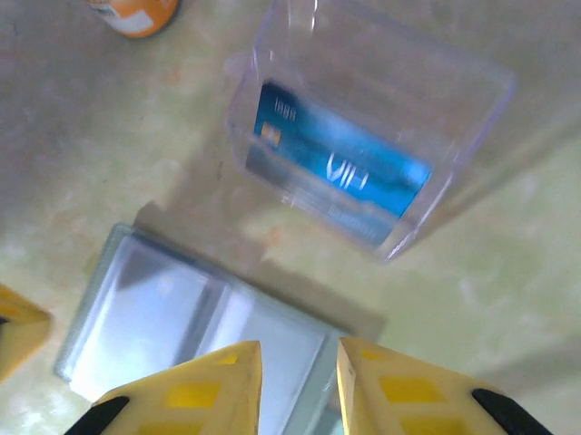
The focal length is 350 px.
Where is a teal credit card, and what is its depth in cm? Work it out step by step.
Location: (351, 162)
Edges: (256, 121), (406, 208)
Size in the image = √((406 − 256)² + (208 − 121)²) = 173 px
True size ≈ 8.5 cm
Depth = focal length × true size / size in the image = 350 × 8.5 / 173 = 17.2 cm
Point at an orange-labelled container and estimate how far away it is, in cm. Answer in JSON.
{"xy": [136, 18], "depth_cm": 20.8}
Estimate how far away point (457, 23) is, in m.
0.19
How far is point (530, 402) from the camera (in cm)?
17.6
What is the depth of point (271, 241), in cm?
20.6
